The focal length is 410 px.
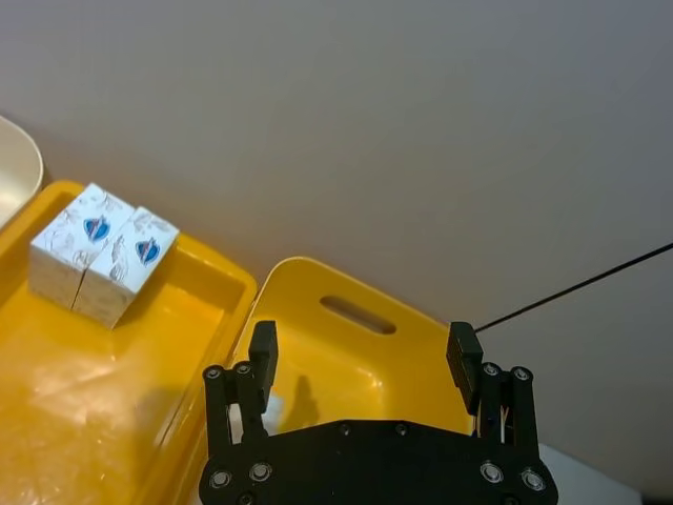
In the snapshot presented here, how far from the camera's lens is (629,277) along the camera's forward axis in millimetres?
275

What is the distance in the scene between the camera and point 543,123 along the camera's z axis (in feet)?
0.69

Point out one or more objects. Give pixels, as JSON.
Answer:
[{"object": "thin black cable", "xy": [573, 289]}]

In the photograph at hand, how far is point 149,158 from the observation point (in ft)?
1.02

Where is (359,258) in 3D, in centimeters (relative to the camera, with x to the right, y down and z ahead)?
(1.7, 0.5, 33.8)

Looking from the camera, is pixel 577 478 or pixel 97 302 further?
pixel 577 478

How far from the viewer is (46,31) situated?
0.24 meters

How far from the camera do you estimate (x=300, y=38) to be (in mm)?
209

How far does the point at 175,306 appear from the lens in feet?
1.27

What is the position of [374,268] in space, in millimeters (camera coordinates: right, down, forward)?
(30, 14, 344)

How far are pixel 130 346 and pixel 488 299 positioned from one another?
0.30 m

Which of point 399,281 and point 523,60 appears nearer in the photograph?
point 523,60

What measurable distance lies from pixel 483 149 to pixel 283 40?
0.403 feet

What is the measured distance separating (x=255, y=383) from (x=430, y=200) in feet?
0.57

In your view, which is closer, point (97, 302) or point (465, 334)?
point (465, 334)

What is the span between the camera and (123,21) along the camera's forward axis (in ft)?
0.75

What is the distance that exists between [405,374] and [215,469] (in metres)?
0.35

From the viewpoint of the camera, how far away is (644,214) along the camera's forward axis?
0.771ft
